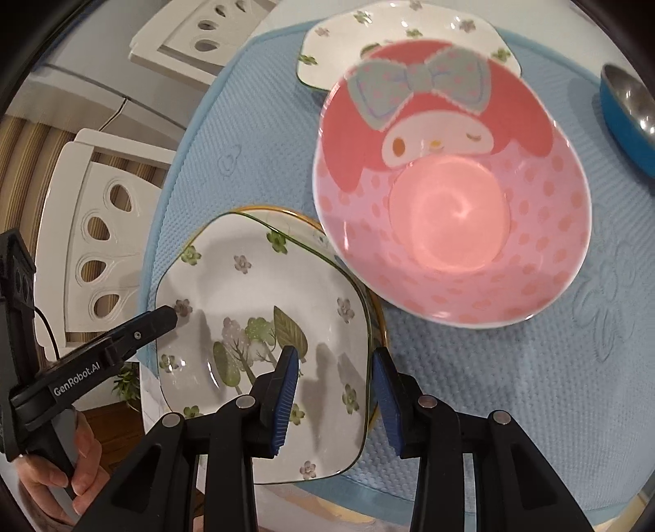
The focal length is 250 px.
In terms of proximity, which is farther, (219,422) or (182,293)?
(182,293)

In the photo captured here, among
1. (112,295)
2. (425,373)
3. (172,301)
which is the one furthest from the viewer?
(112,295)

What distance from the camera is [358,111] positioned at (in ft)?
0.275

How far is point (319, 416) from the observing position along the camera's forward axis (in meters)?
0.134

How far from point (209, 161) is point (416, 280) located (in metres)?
0.202

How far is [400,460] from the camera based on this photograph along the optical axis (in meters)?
0.122

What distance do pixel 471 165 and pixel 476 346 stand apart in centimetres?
9.6

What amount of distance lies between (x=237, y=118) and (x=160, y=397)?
0.296m

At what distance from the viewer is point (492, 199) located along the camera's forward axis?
105 mm

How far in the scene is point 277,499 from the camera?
0.513 ft

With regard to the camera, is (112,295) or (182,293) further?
(112,295)

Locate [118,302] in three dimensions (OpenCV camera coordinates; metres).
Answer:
(-0.312, 0.022, 0.277)

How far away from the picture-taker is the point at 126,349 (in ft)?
0.319

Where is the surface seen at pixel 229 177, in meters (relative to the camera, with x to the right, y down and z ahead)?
(-0.080, -0.088, 0.178)

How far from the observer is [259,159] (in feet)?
0.550

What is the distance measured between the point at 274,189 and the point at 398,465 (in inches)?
7.78

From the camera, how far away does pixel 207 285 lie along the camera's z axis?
167mm
